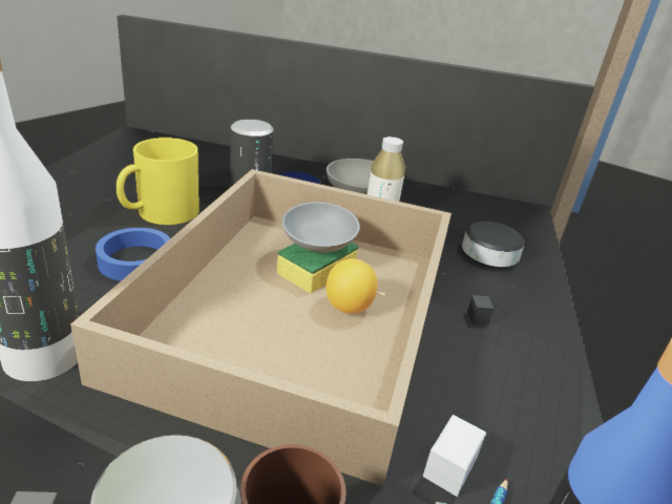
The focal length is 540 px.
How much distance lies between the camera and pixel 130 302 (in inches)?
21.60

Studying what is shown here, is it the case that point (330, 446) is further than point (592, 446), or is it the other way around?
point (330, 446)

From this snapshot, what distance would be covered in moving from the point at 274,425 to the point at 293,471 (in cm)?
6.6

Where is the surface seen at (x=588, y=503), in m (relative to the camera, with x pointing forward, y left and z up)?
(0.332, -0.152, -0.152)

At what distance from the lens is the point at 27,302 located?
469 millimetres

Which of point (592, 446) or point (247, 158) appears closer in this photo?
point (592, 446)

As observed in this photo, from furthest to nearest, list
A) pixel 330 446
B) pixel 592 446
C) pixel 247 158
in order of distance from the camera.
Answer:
1. pixel 247 158
2. pixel 330 446
3. pixel 592 446

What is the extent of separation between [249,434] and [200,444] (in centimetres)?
18.6

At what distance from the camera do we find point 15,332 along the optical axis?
482mm

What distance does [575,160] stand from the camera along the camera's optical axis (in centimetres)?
162.7

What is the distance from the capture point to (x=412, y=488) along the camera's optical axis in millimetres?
464

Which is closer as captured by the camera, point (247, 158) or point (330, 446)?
point (330, 446)

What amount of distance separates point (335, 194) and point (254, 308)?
22.5 centimetres

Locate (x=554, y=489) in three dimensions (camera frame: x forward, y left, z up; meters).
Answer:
(0.481, -0.191, -0.208)

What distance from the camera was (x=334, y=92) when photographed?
3.329 feet

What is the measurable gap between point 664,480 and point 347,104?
2.741 ft

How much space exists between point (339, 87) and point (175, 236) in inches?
20.31

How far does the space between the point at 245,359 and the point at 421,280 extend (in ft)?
0.917

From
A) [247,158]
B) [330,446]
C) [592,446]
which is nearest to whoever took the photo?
[592,446]

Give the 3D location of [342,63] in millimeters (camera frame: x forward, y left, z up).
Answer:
(985, -12, 342)

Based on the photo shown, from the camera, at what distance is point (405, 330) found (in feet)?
2.105

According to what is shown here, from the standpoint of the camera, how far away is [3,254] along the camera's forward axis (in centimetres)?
44.0

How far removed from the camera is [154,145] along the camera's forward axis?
2.661ft
